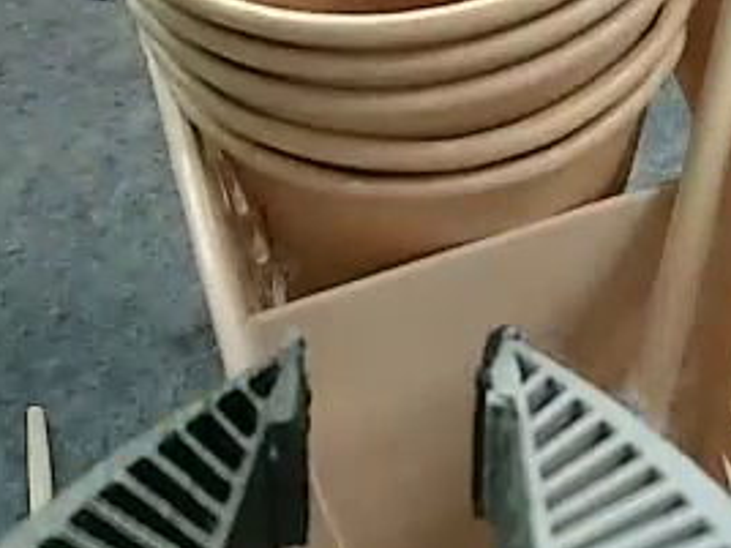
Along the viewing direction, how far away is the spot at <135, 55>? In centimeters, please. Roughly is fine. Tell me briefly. Somewhere near 40 centimeters.
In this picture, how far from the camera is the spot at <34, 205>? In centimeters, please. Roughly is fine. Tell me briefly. Depth: 36 centimeters.
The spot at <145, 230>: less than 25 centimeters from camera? No
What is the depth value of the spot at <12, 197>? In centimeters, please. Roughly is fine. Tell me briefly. The spot at <12, 197> sits about 37 centimeters away.
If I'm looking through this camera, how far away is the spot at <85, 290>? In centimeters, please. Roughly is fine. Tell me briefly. Somewhere near 34 centimeters.
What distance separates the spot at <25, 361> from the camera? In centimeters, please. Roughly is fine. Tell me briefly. Roughly 33 centimeters from the viewpoint.
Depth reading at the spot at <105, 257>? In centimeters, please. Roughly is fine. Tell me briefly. Close to 35 centimeters.
